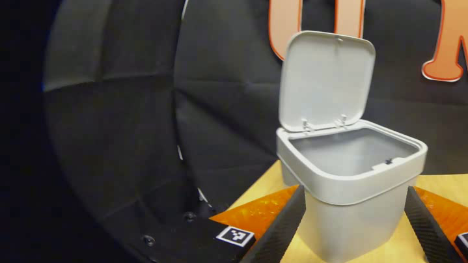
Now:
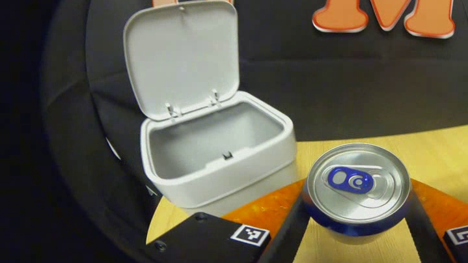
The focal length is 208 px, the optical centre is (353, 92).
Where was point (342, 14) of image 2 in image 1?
[444, 67]
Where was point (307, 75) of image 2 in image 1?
[409, 113]
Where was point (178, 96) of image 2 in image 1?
[313, 114]
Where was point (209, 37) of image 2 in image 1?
[351, 69]
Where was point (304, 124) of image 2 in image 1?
hidden
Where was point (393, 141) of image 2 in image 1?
[461, 177]
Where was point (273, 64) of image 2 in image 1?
[383, 101]
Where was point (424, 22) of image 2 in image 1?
out of view
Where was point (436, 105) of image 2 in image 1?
out of view
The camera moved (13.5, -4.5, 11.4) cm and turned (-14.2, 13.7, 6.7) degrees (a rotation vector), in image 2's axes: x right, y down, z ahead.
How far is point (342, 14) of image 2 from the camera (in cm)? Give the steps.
Match in image 1: (444, 67)
Lens distortion: too large to triangulate
Estimated depth ≈ 44.9 cm
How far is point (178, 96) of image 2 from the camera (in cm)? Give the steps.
Match in image 1: (313, 114)
Lens distortion: too large to triangulate
Estimated depth ≈ 28.0 cm
